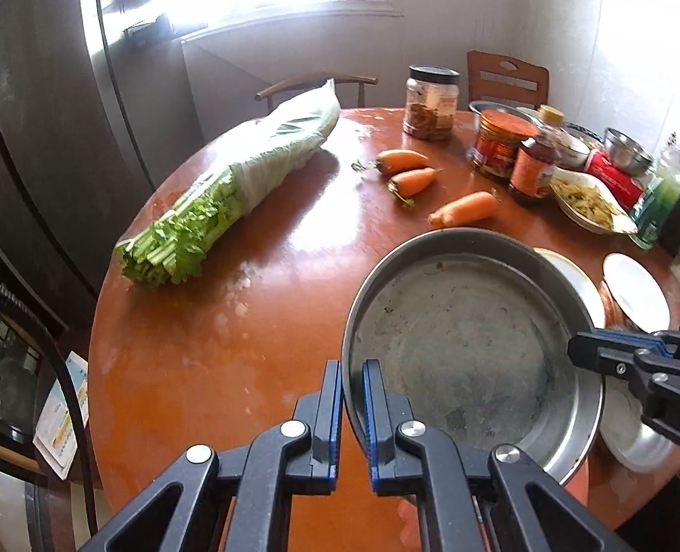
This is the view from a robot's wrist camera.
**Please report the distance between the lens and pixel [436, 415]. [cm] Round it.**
13

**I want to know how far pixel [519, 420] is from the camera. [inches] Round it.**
5

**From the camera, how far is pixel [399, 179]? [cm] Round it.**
37

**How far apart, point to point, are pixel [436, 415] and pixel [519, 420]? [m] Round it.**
0.05

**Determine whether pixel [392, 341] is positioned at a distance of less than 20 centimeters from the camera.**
yes

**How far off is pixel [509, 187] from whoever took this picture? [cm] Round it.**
40

